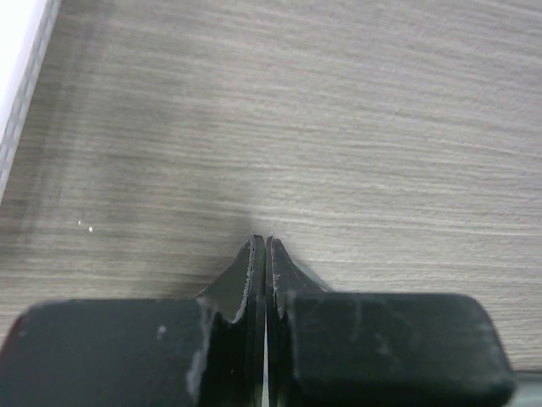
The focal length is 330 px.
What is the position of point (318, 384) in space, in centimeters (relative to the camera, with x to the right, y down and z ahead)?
(0.4, 1.6, 3.0)

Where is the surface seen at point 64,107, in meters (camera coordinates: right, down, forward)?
(-0.110, -0.052, 0.175)

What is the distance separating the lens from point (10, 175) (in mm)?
169

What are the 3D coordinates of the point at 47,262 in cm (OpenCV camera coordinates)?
(-11.8, 3.0, 17.3)

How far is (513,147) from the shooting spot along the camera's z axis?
24.5cm

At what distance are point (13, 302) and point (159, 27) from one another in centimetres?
16.7

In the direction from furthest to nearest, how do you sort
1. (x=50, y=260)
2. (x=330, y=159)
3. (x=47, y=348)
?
(x=330, y=159)
(x=50, y=260)
(x=47, y=348)

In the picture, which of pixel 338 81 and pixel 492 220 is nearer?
pixel 338 81

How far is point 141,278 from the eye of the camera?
0.184 meters

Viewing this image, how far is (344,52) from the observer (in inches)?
8.41

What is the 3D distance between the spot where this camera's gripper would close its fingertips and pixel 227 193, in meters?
0.057

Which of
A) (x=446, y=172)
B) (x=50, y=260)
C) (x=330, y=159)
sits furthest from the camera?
(x=446, y=172)

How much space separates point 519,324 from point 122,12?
0.337 metres

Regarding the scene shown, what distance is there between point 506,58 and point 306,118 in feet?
0.545

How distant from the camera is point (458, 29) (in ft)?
0.769

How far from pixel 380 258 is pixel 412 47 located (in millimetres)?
145

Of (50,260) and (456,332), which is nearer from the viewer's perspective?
(456,332)

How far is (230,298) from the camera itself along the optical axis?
0.267 feet

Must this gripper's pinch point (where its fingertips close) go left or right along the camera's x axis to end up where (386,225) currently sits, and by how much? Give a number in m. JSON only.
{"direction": "right", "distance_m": 0.079}

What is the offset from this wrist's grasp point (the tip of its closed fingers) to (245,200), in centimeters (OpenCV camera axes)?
(-1.2, -2.1, 4.9)

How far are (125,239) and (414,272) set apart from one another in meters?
0.184

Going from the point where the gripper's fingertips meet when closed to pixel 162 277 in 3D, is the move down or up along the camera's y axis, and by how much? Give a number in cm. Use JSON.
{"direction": "down", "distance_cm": 2.2}

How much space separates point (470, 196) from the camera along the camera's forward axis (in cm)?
23.6

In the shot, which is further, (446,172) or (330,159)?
(446,172)

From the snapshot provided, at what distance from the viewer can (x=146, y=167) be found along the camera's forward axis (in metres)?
0.185

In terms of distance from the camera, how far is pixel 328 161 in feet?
0.690

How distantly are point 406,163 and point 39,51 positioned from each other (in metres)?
0.219
